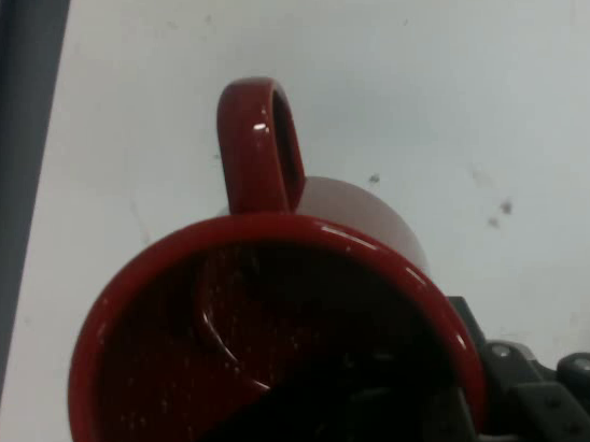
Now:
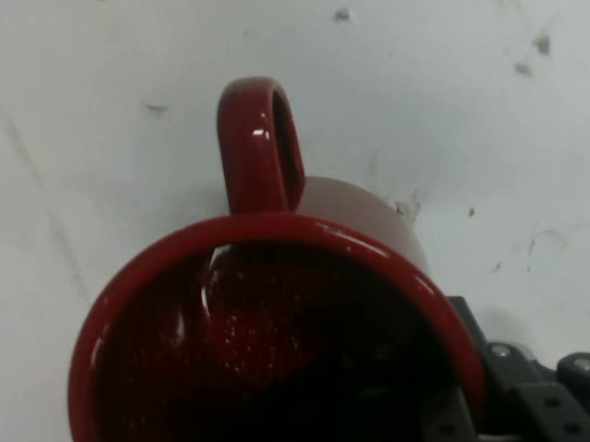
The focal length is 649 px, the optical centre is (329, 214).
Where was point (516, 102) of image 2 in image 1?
[490, 240]
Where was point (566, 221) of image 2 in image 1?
[523, 323]
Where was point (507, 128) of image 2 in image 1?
[484, 257]
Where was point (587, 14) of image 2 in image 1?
[538, 186]
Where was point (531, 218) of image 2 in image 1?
[499, 320]
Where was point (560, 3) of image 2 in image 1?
[520, 178]
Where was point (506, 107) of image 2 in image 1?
[484, 242]
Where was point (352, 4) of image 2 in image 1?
[384, 169]
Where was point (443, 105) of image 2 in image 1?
[441, 238]
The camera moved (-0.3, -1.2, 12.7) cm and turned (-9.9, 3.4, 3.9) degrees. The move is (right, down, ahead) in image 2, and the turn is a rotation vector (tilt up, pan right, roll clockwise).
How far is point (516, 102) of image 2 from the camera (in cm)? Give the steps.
Match in image 1: (490, 240)
Lens distortion: small
Corrected for the turn = (490, 240) rotated by (9.9, -3.4, -3.9) degrees = (448, 118)
Shift in x = 448 - 516 = -68 px
Pixels from centre = 448 - 329 = 119 px
Depth = (focal length * move right - pixels from centre * move ahead) / shift = (649 * (-0.3) - 119 * 12.7) / (-68) = (-194.7 - 1511.3) / (-68) = -1706 / (-68) = 25.1 cm
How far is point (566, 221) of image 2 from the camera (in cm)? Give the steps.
Match in image 1: (523, 323)
Lens distortion: small
Corrected for the turn = (523, 323) rotated by (9.9, -3.4, -3.9) degrees = (483, 197)
Shift in x = 483 - 566 = -83 px
Pixels from centre = 483 - 329 = 154 px
Depth = (focal length * move right - pixels from centre * move ahead) / shift = (649 * (-0.3) - 154 * 12.7) / (-83) = (-194.7 - 1955.8) / (-83) = -2150.5 / (-83) = 25.9 cm
